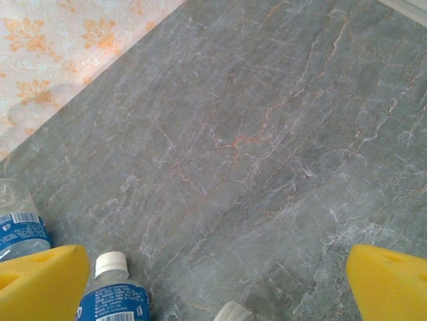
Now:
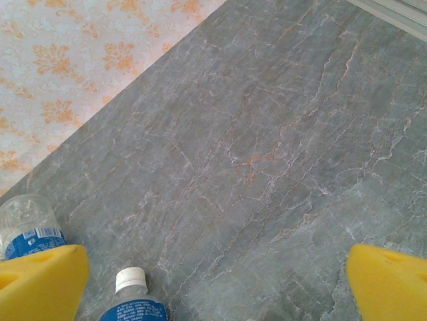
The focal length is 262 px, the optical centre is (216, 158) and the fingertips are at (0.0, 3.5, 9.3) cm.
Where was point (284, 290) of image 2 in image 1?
[267, 272]
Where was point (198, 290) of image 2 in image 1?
[180, 274]
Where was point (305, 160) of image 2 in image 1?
[291, 141]
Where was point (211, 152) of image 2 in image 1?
[195, 134]
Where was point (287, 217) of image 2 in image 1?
[271, 199]
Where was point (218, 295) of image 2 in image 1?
[200, 278]
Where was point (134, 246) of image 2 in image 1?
[115, 231]
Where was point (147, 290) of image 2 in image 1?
[128, 275]
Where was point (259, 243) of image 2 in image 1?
[243, 225]
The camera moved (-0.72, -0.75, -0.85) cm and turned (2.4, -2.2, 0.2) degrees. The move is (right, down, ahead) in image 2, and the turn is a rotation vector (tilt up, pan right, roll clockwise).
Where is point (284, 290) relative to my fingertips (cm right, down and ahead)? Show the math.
In image 1: (267, 272)
Lens distortion: small
With the camera's turn undone = (267, 272) rotated by (-2.4, 2.2, -0.2) degrees = (279, 286)
Disparity in x = 279 - 284 = -5 px, too small to triangulate
Depth ≈ 22.7 cm
Right of the camera ≈ 6.0 cm
Down from the camera ≈ 11.6 cm
Offset = (right, down, depth) - fingertips = (6.0, 11.6, 22.7) - (0.0, 3.5, 9.3) = (6.0, 8.1, 13.4) cm
Is that point where the fingertips would close? no
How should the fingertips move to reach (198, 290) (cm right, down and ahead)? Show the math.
In image 1: (180, 274)
Lens distortion: small
With the camera's turn undone = (180, 274) rotated by (-2.4, 2.2, -0.2) degrees = (190, 287)
Disparity in x = 190 - 198 = -8 px, too small to triangulate
Depth ≈ 26.0 cm
Right of the camera = (x - centre x) × depth / focal length = (198 - 216) × 26.0 / 262 = -1.8 cm
Down from the camera = (y - centre y) × depth / focal length = (290 - 158) × 26.0 / 262 = 13.1 cm
Offset = (right, down, depth) - fingertips = (-1.8, 13.1, 26.0) - (0.0, 3.5, 9.3) = (-1.8, 9.6, 16.7) cm
Is that point where the fingertips would close? no
